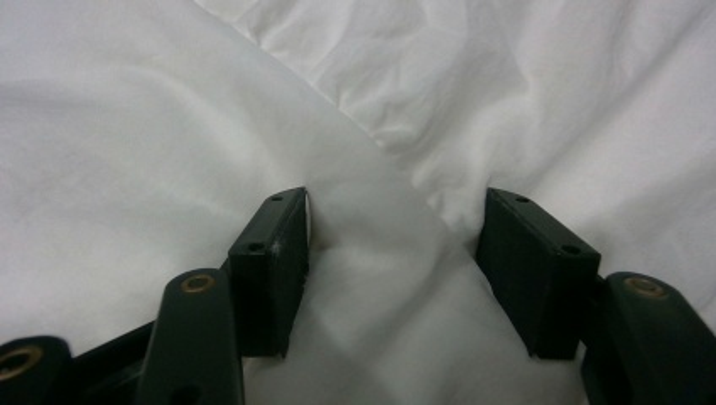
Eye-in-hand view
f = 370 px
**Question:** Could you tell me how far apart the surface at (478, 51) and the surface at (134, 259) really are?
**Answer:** 152 mm

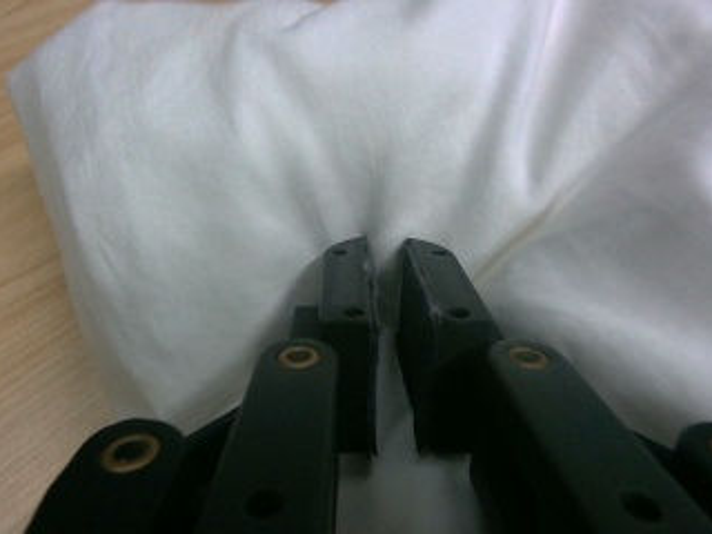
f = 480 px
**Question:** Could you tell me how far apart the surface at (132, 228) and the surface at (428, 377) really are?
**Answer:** 68 mm

